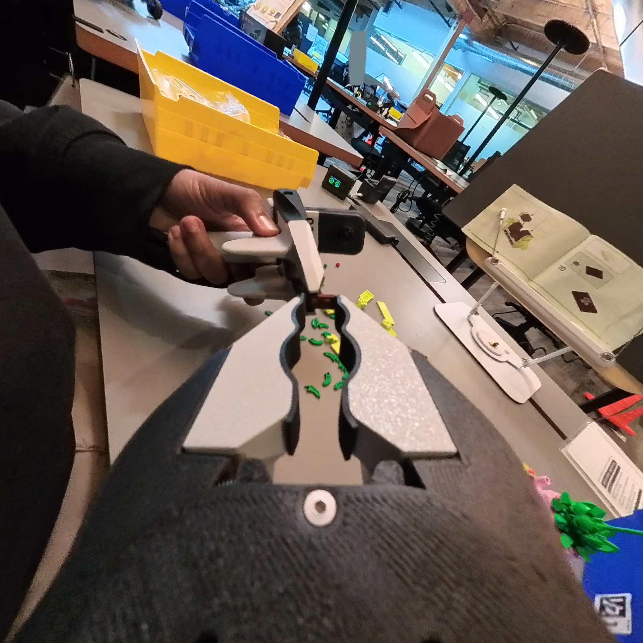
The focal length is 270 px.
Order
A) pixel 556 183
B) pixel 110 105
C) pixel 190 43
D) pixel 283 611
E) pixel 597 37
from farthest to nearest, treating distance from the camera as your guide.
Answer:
pixel 597 37
pixel 190 43
pixel 110 105
pixel 556 183
pixel 283 611

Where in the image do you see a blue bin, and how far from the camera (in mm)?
(243, 59), 682 mm

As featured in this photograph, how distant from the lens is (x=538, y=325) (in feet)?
6.158

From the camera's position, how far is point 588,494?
1.242 ft

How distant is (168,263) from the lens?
0.787 feet

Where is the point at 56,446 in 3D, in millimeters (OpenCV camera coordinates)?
(-155, 73, 157)

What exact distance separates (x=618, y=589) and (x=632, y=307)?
0.321m

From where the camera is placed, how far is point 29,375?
0.152m

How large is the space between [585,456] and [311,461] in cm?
49.5

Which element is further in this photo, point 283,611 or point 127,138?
point 127,138

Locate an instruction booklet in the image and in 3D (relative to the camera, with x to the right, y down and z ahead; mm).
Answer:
(556, 264), at (348, -84, 400)

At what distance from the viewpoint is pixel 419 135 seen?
205.7 cm

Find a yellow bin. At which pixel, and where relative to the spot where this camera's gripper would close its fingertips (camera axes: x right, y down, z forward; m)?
[215, 132], offset (-0.169, -0.288, 0.279)

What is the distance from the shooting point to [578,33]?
2.077 metres

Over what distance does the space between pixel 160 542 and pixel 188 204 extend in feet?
0.754

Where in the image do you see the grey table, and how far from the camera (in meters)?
[156, 313], 0.257 meters

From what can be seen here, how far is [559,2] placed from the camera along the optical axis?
14.156 ft

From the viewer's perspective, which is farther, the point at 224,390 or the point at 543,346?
the point at 543,346

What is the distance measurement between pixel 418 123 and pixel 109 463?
2.585m

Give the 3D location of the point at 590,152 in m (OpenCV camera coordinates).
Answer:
(0.398, -0.250, 0.399)

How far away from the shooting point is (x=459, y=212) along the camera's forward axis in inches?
18.81
